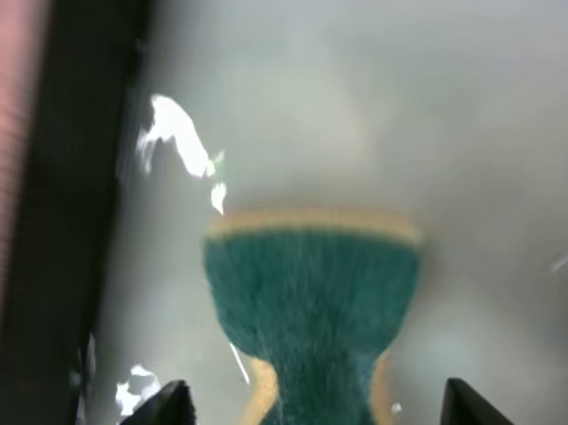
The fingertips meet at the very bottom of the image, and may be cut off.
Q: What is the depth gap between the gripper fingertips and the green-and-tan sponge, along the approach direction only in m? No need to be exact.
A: 0.04 m
